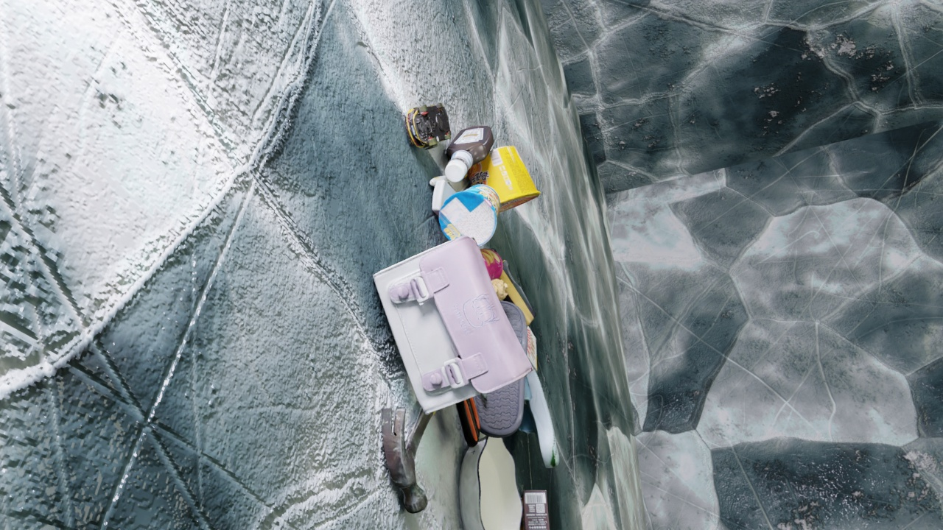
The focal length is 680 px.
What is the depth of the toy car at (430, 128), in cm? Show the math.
Edges: (406, 125), (449, 126)
Actual span across the view ≈ 7.5 cm
Span in pixels = √((449 − 406)² + (126 − 125)²) = 43 px
Depth = focal length × actual span ÷ span in pixels = 680 × 7.5 ÷ 43 = 118.6 cm
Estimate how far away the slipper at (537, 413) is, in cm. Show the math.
Edges: (529, 373), (552, 468)
Actual span across the view ≈ 19.1 cm
Span in pixels = √((552 − 529)² + (468 − 373)²) = 98 px
Depth = focal length × actual span ÷ span in pixels = 680 × 19.1 ÷ 98 = 132.5 cm
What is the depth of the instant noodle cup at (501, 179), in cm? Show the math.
Edges: (493, 149), (522, 203)
Actual span across the view ≈ 12.6 cm
Span in pixels = √((522 − 493)² + (203 − 149)²) = 61 px
Depth = focal length × actual span ÷ span in pixels = 680 × 12.6 ÷ 61 = 140.5 cm
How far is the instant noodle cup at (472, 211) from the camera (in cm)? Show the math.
Edges: (480, 183), (480, 246)
Actual span across the view ≈ 10.8 cm
Span in pixels = 246 − 183 = 63 px
Depth = focal length × actual span ÷ span in pixels = 680 × 10.8 ÷ 63 = 116.6 cm
